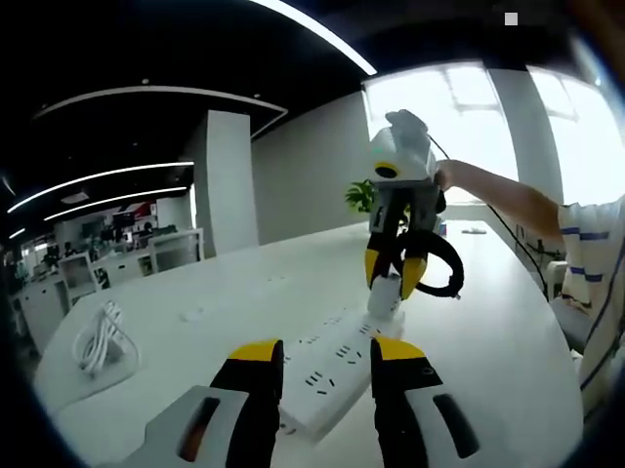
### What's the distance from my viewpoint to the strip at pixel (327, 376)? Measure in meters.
0.149 m

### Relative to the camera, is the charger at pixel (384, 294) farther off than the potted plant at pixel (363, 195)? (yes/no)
No

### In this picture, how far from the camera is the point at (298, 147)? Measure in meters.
2.946 m

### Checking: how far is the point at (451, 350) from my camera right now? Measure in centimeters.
17.8 cm

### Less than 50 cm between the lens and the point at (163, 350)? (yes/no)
Yes

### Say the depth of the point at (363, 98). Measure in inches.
84.1 in

